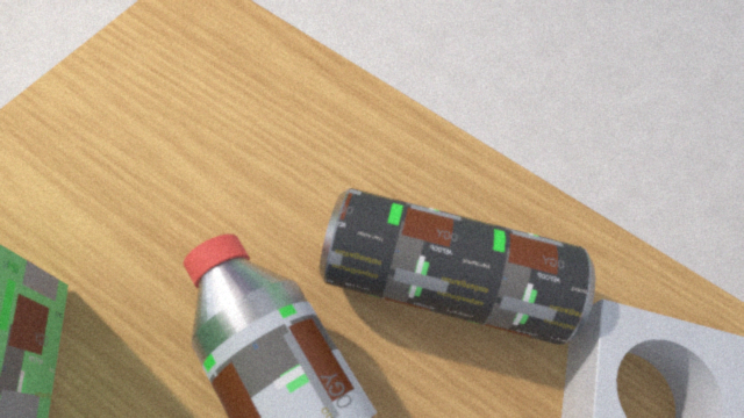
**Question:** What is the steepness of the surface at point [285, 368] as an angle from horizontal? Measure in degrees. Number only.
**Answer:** 7

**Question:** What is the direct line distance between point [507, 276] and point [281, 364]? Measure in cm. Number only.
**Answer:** 11

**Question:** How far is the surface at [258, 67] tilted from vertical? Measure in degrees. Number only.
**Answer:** 90

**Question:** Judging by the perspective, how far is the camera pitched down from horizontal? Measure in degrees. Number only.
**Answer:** 66

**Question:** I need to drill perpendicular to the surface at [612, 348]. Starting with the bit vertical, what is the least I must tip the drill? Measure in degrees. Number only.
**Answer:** 0

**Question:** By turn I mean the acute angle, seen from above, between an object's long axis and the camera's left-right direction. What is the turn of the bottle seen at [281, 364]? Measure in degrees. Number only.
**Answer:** 57

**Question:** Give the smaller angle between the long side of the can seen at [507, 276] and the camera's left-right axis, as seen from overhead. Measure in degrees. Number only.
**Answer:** 14

